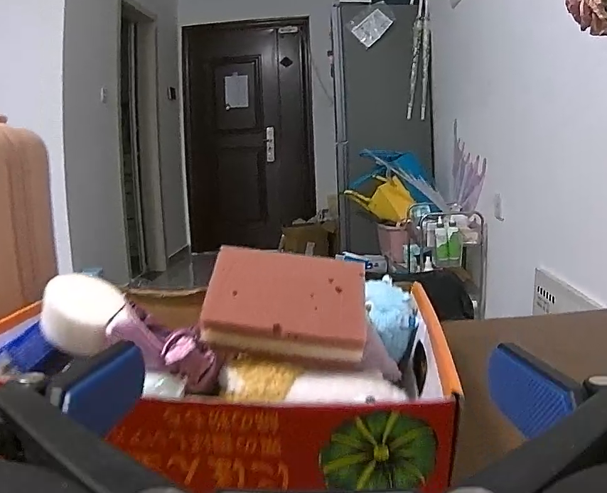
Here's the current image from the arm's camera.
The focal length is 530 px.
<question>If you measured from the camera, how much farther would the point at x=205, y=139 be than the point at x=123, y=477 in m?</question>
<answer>4.67</answer>
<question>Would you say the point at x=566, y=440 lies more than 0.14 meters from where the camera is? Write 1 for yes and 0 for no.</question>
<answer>0</answer>
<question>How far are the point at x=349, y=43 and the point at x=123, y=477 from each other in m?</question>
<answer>3.03</answer>
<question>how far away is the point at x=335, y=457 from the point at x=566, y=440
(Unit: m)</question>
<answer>0.20</answer>
